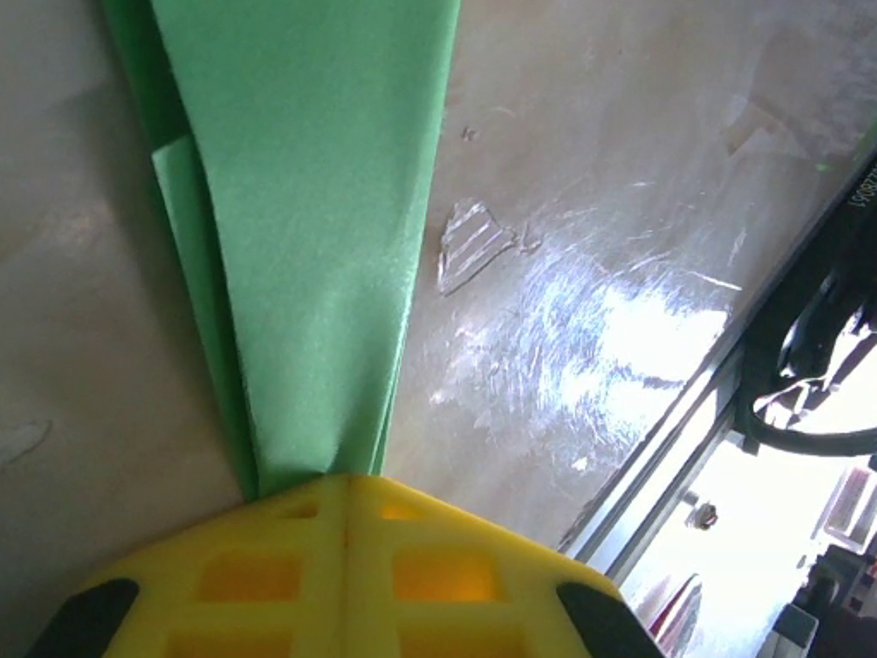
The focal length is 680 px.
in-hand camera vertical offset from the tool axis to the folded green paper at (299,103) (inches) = 2.3 up
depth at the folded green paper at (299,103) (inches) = 2.6
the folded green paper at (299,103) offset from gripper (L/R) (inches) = 0.2 left
